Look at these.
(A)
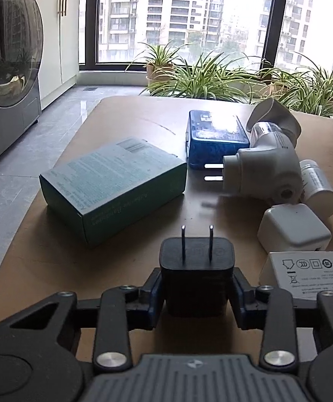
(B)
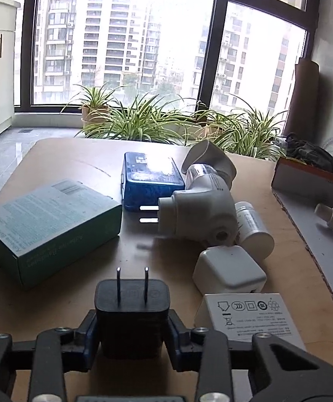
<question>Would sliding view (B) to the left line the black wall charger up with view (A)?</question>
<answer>No.</answer>
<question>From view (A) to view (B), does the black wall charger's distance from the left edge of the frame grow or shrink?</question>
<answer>Shrink.</answer>
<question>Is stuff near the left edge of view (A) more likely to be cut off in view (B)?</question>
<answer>Yes.</answer>
